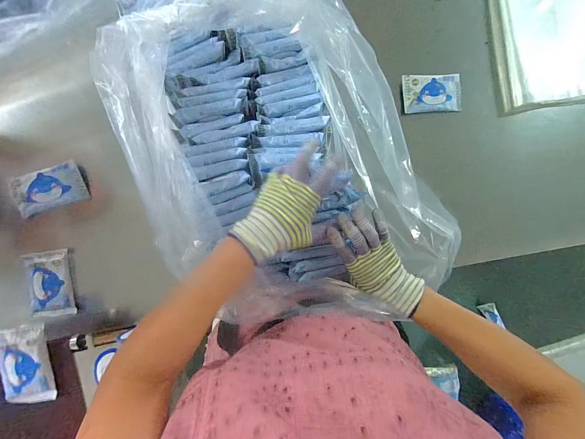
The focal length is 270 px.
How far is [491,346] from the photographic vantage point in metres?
0.344

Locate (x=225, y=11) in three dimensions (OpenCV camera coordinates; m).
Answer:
(-0.114, -0.352, 0.456)

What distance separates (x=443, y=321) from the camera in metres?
0.382

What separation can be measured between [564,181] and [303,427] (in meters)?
1.093

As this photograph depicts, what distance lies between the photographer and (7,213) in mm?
750

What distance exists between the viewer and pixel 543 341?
1393mm

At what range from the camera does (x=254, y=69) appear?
0.466 meters

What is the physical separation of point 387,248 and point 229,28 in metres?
0.451

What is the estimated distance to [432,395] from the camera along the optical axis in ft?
0.736

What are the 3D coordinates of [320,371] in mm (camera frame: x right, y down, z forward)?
(26, 141, 250)

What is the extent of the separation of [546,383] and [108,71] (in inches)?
25.99

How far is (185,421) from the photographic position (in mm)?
234

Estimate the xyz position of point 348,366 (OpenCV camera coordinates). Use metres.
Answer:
(0.052, 0.137, 0.252)

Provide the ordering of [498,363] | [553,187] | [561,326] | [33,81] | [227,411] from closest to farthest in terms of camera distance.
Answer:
[227,411] → [498,363] → [33,81] → [553,187] → [561,326]

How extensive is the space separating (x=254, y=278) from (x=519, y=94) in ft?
2.403

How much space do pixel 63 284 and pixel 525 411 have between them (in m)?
0.787

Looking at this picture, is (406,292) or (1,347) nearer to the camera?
(406,292)

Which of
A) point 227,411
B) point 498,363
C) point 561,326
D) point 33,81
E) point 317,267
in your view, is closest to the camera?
point 227,411

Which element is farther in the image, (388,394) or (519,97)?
(519,97)

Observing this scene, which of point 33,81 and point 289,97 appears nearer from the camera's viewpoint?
point 289,97

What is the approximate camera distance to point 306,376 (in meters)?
0.246

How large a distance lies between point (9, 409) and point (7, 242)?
0.458m

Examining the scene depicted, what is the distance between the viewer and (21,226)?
2.596ft
